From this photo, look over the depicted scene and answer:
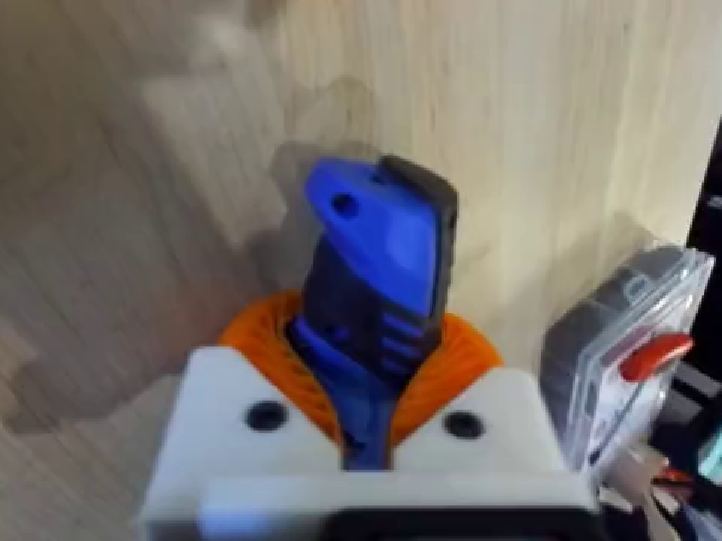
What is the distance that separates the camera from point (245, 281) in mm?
176

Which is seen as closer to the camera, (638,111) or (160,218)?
(160,218)

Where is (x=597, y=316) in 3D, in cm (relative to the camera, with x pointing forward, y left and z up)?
(34.2, -14.6, -2.8)

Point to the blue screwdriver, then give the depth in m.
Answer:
(376,286), 0.143 m

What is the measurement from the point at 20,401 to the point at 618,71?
0.27 meters

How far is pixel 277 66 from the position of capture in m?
0.14

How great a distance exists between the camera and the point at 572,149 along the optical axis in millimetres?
266

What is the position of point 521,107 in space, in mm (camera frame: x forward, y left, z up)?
(222, -64, 66)

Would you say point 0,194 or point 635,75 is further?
point 635,75

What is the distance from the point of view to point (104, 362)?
15.8 cm

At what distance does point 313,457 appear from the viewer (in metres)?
0.11

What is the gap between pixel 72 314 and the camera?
0.14m

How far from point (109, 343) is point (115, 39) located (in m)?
0.08

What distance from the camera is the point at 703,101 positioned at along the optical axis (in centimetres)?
33.8

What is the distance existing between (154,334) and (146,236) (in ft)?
0.11

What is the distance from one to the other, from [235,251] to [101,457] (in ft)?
0.26

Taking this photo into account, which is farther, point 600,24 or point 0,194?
point 600,24

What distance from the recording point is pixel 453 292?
0.26 metres
